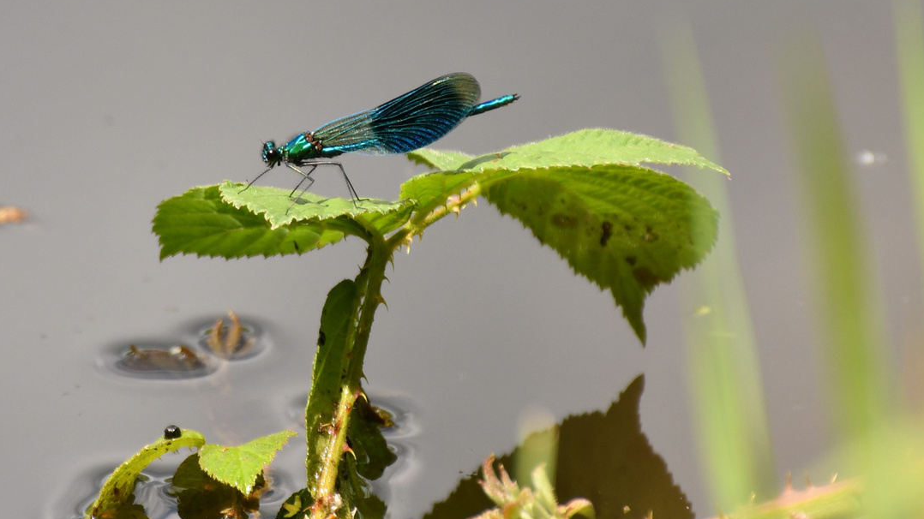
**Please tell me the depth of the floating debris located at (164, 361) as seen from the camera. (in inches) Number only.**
11.1

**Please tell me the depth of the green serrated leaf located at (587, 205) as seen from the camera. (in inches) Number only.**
10.3

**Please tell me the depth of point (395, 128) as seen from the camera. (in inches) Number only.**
11.4

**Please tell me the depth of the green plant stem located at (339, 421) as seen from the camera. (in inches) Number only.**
9.3

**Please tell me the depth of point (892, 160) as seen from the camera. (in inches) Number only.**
12.5

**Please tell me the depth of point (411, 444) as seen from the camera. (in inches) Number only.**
10.4

